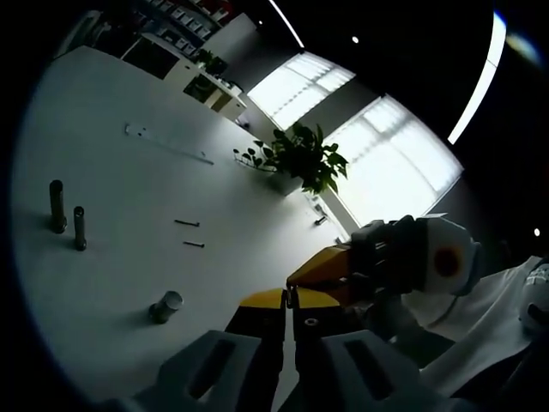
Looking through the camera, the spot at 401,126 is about 2.114 metres away.
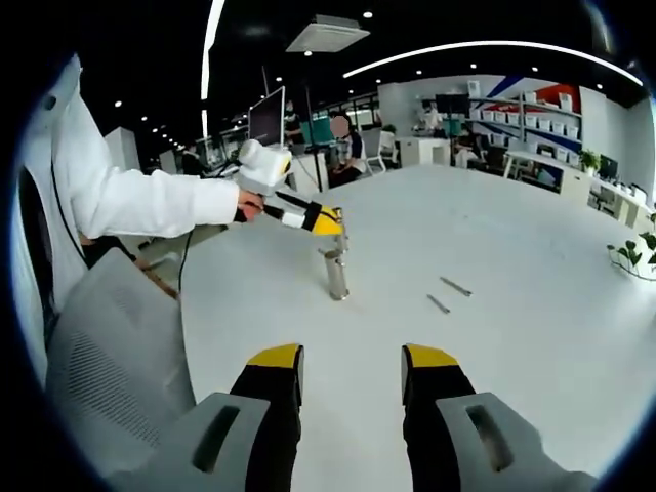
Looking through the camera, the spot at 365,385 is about 0.173 metres away.
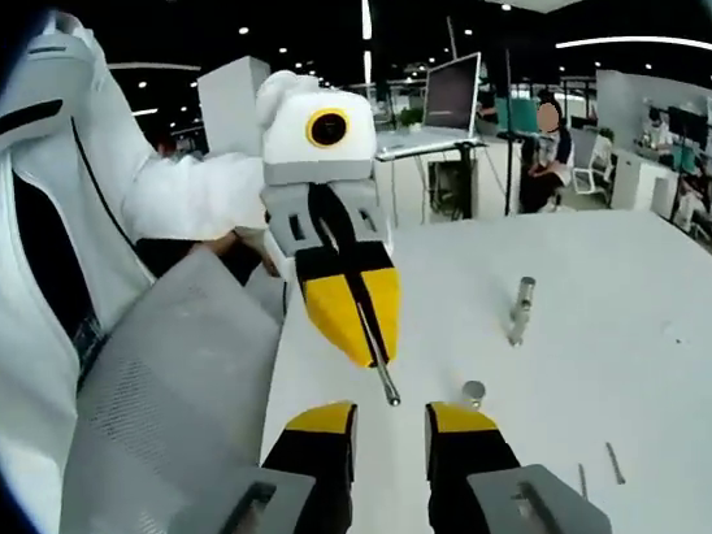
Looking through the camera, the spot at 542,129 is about 1.351 metres away.
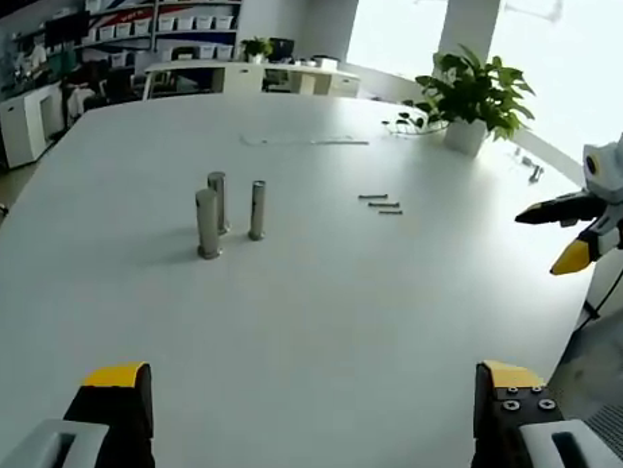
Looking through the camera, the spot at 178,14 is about 3.456 metres away.
